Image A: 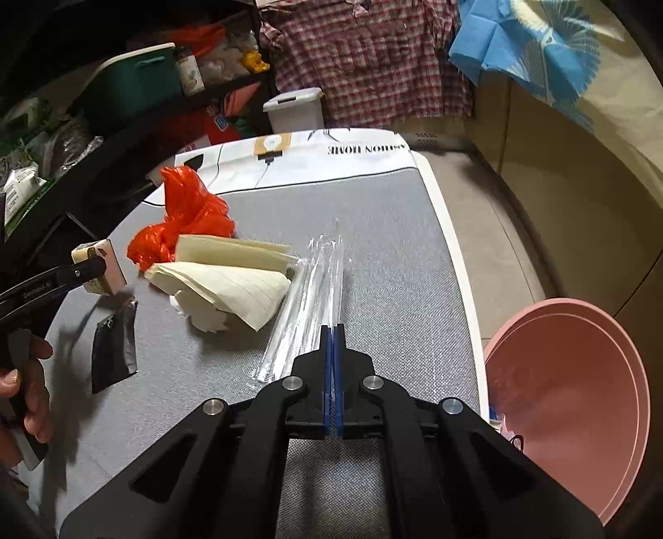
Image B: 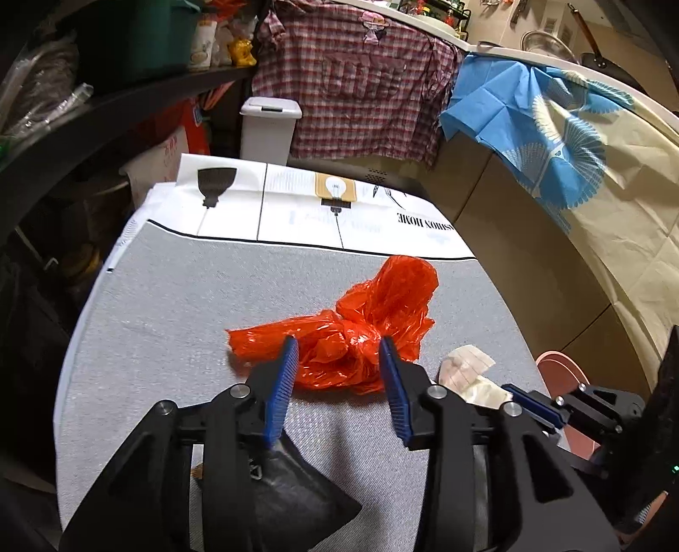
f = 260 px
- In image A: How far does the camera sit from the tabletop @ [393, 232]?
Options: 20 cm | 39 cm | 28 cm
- 20 cm
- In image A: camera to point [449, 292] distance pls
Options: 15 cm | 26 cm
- 15 cm
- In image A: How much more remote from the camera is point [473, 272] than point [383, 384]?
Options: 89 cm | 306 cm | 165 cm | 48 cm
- 48 cm
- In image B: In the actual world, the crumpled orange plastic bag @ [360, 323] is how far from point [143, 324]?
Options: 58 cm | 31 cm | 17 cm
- 17 cm
